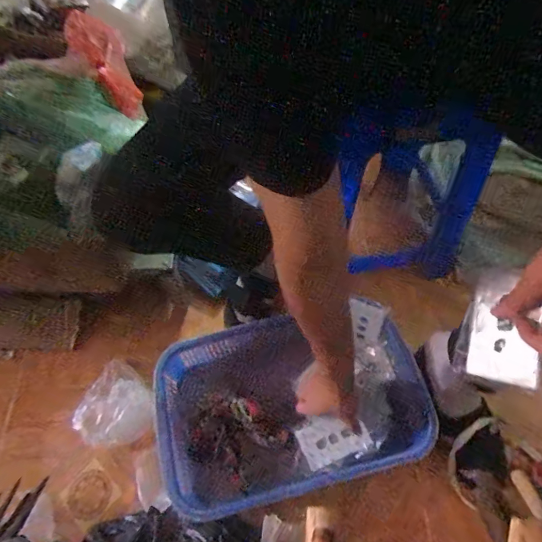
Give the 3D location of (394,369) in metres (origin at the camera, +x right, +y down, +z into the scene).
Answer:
(0.229, 0.183, 0.745)

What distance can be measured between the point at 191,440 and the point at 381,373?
0.368m

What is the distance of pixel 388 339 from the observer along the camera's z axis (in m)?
0.758

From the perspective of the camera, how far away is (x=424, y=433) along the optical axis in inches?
26.18

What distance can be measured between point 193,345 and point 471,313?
503 mm

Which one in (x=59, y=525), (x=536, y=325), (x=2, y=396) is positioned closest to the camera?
(x=536, y=325)

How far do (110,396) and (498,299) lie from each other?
2.162ft

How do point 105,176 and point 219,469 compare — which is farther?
point 219,469

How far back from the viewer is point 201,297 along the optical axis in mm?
880

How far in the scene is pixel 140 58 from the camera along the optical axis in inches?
35.61

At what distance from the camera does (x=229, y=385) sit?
2.470 ft

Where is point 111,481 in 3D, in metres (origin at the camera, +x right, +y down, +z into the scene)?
(-0.300, 0.394, 0.735)

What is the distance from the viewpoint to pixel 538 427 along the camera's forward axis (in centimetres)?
77.9

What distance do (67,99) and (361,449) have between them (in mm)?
723

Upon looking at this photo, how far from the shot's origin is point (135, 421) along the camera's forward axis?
718 mm

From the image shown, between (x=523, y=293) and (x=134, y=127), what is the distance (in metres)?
0.548

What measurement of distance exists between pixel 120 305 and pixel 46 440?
0.400 meters

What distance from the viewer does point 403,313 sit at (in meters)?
0.899

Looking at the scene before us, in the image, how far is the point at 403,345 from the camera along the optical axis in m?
0.750

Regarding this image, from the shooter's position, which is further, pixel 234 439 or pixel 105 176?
pixel 234 439

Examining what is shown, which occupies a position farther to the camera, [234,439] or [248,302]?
[248,302]

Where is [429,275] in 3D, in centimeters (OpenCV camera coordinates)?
(34.2, 1.0, 86.6)

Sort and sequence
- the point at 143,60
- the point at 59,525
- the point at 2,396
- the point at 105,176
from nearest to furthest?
the point at 105,176, the point at 59,525, the point at 2,396, the point at 143,60
